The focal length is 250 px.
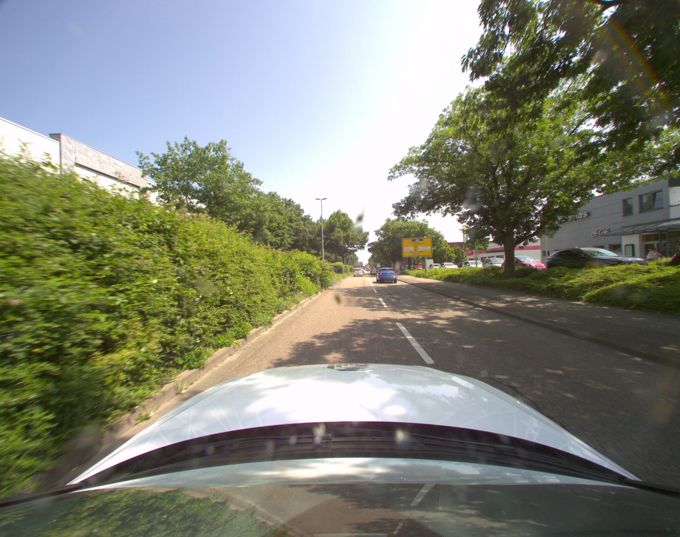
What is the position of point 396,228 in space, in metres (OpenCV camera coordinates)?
(9.03, -6.65, 44.85)

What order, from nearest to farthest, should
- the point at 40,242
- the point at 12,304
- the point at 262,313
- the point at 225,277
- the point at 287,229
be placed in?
the point at 12,304
the point at 40,242
the point at 225,277
the point at 262,313
the point at 287,229

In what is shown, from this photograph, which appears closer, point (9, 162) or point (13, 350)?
point (13, 350)

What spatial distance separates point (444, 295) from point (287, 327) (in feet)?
31.9

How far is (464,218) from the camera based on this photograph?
61.0ft

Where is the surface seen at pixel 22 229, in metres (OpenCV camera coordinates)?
(-2.61, -0.30, 2.06)

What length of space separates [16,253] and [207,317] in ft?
7.68

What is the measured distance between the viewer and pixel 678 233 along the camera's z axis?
21.0 m

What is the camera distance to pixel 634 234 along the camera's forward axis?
23.8m

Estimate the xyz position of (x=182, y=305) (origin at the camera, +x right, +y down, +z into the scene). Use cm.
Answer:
(-211, 49, 331)

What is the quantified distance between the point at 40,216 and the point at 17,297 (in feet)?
2.87

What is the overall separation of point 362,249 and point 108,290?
61.0m

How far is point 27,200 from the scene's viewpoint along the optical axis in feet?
7.50

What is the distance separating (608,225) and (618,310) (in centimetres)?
2799

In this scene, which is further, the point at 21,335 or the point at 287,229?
the point at 287,229

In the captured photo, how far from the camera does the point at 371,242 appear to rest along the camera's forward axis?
206 feet

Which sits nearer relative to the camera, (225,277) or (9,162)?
(9,162)

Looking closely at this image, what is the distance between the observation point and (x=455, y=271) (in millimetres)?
23058

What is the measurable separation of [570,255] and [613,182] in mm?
5358

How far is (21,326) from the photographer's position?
1.84 meters

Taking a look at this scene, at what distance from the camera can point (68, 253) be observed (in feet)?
7.67

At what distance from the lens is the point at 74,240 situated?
96.4 inches

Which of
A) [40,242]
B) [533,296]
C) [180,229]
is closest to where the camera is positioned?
[40,242]
